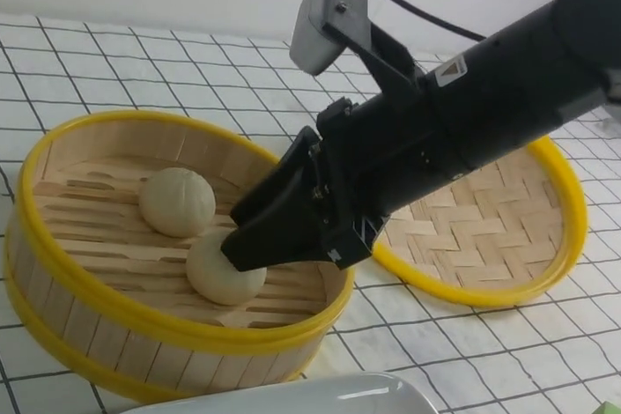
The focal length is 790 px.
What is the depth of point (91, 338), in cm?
43.8
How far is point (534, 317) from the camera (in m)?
0.649
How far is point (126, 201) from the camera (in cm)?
54.2
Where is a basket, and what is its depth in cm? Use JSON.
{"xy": [484, 242], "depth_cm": 68.7}
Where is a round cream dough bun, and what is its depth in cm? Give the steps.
Location: (175, 194)
Endpoints: (151, 176), (203, 228)
Size in pixels = √((203 − 151)² + (228 − 176)²) = 74 px
Real size ≈ 4.9 cm
Depth = focal length × real size ÷ size in pixels = 790 × 4.9 ÷ 74 = 52.3 cm
